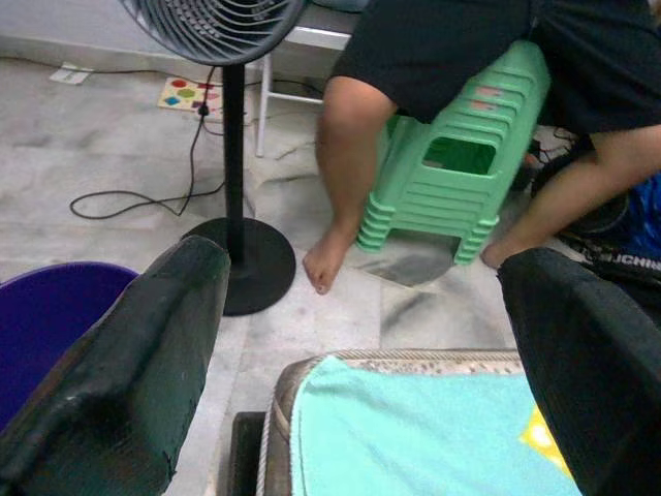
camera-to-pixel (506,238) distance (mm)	1081
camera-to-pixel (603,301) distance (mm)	72
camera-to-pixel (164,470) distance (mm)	74
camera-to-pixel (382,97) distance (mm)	686
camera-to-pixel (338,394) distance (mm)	407
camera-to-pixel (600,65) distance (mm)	745
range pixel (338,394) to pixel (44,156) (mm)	1150
